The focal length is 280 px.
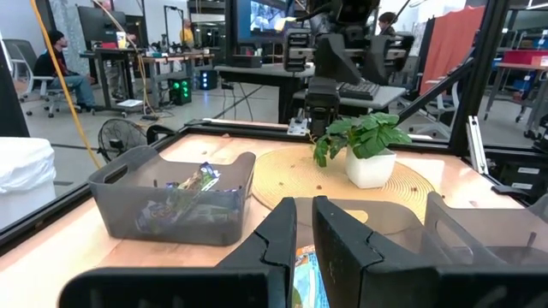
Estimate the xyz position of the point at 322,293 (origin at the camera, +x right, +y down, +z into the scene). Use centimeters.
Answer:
(4.1, 12.0, 24.3)

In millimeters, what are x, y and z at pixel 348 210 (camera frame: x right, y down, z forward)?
(84, 63, 324)

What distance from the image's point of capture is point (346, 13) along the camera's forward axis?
1.203 ft

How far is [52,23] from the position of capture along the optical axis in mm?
3847

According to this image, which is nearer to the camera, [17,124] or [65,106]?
[17,124]

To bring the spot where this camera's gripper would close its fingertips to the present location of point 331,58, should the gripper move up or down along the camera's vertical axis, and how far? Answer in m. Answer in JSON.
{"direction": "up", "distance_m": 0.147}

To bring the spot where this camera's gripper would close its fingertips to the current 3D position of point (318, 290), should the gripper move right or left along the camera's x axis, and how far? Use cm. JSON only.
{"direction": "right", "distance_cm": 2.7}

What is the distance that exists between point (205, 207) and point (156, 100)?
444.1cm

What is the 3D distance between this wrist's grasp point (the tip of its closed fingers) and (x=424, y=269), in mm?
71

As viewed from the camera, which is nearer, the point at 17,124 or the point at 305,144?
the point at 305,144

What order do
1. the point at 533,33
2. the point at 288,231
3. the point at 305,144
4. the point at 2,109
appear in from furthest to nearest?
the point at 533,33 → the point at 2,109 → the point at 305,144 → the point at 288,231

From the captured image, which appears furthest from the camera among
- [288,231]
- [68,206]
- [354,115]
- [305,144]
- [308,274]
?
[354,115]

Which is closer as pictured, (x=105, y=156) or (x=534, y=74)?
(x=105, y=156)

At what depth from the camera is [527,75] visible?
406.6 centimetres

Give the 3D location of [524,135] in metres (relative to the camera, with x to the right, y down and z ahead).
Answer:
(3.050, -0.266, 3.370)

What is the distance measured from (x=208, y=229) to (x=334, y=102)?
48.1 cm

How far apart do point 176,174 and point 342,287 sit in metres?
0.43

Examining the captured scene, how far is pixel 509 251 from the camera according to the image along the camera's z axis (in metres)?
0.37

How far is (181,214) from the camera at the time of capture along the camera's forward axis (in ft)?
1.10

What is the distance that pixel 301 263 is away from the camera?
279mm

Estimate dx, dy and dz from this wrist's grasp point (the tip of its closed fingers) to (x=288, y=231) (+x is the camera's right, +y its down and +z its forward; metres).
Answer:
(-0.007, 0.001, -0.034)

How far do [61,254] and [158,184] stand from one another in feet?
0.55

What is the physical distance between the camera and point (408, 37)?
0.38 meters

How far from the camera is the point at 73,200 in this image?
0.41 metres

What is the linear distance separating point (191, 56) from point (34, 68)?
6.784ft

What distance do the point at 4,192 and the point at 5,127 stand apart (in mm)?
909

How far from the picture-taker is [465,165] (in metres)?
0.66
